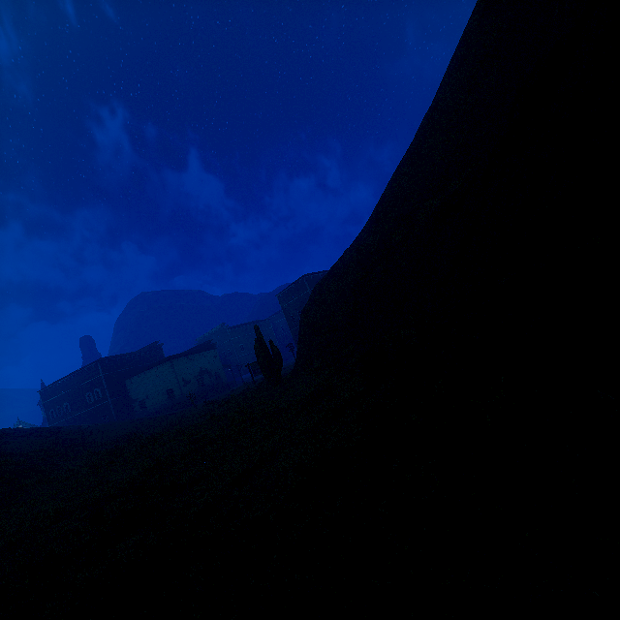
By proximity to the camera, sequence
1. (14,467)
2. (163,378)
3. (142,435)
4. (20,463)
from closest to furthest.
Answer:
(14,467) < (20,463) < (142,435) < (163,378)

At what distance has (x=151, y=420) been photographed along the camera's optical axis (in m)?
32.2

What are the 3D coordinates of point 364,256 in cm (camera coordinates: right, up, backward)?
(299, 294, -1695)

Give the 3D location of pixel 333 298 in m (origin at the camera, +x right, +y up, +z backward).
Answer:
(1.40, 0.66, -18.33)

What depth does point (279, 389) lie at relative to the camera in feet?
54.3

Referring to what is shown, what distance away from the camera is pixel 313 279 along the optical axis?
1772 inches

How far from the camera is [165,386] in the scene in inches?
1758

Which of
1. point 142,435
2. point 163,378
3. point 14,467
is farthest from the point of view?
point 163,378

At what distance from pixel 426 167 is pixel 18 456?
28.3 meters

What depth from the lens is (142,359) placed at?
53.3 metres

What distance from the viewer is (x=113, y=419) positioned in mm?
45781

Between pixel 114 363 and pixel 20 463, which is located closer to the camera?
pixel 20 463

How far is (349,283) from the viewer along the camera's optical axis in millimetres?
17016

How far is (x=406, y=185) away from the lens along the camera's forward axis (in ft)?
52.5

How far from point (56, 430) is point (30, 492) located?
22.8m

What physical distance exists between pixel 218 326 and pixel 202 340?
8.31m

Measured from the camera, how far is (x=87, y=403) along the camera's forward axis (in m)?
47.8

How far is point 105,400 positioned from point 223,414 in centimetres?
4072

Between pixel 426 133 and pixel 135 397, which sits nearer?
pixel 426 133

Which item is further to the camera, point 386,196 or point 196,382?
point 196,382

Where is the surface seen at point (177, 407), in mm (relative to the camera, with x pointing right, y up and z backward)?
(-18809, -13848, -44094)

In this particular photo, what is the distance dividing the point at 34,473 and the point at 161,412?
3296cm

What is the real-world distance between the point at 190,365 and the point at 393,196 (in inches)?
1588
